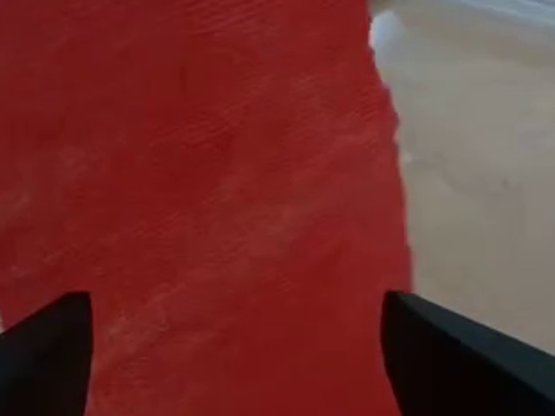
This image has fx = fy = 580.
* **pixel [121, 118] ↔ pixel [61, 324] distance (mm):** 57
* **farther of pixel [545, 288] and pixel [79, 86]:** pixel [545, 288]
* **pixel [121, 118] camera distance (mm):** 126
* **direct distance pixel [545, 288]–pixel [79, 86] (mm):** 182
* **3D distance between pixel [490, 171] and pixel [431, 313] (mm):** 202
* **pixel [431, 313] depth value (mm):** 99
